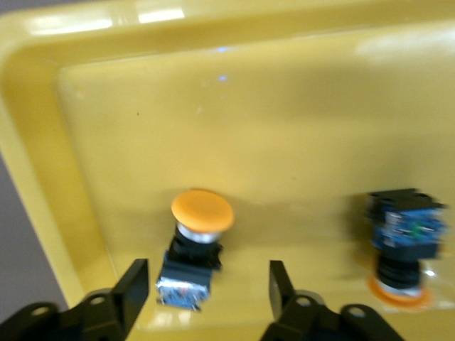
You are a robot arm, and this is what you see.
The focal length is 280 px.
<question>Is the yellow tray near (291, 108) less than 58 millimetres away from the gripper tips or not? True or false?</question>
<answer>False</answer>
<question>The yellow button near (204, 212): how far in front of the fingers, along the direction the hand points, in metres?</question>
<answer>0.014 metres</answer>
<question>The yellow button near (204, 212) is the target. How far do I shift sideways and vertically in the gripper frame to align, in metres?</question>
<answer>Left 0.005 metres, then up 0.032 metres</answer>
